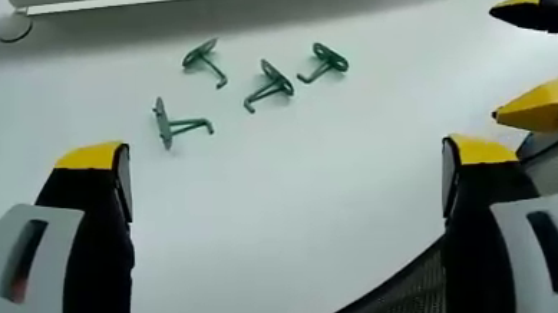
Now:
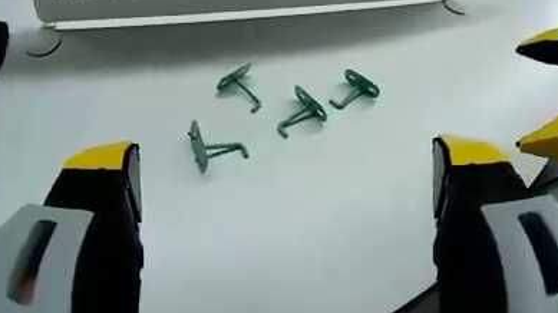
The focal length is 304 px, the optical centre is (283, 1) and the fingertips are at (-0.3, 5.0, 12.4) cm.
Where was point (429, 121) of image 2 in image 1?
[402, 95]
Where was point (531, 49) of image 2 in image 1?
[505, 12]
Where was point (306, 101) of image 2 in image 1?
[272, 75]
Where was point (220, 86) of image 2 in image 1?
[185, 63]
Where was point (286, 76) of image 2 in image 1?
[252, 51]
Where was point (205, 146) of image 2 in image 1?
[169, 122]
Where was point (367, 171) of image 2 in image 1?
[337, 146]
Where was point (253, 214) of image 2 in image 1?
[220, 191]
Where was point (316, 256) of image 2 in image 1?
[286, 234]
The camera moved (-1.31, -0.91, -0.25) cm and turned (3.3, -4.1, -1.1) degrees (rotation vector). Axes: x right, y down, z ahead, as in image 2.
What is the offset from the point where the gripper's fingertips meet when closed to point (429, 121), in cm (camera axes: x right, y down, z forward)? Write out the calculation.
Match in image 1: (402, 95)
Lens distortion: too large to triangulate
Depth by eye ≈ 28.1 cm
Right of the camera ≈ 15.6 cm
Down from the camera ≈ 12.8 cm
Offset = (right, down, depth) - fingertips = (15.6, 12.8, 28.1) - (-0.3, 5.0, 12.4) = (15.9, 7.8, 15.7) cm
Between the fingers? no
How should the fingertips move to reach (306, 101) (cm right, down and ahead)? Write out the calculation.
Match in image 1: (272, 75)
Lens distortion: small
Without the rotation = (272, 75) rotated by (-3.3, 4.1, 1.1) degrees = (292, 94)
Disparity in x = 292 - 306 = -14 px
Pixels from centre = 292 - 283 = 9 px
Depth = (focal length · move right - pixels from centre · move ahead) / disparity = (304 · (-1.31) - 9 · (-0.25)) / (-14) = (-398.24 - (-2.25)) / (-14) = -395.99 / (-14) = 28.3 cm
Right of the camera ≈ 2.2 cm
Down from the camera ≈ 9.6 cm
Offset = (right, down, depth) - fingertips = (2.2, 9.6, 28.3) - (-0.3, 5.0, 12.4) = (2.5, 4.6, 15.9) cm
Between the fingers? no
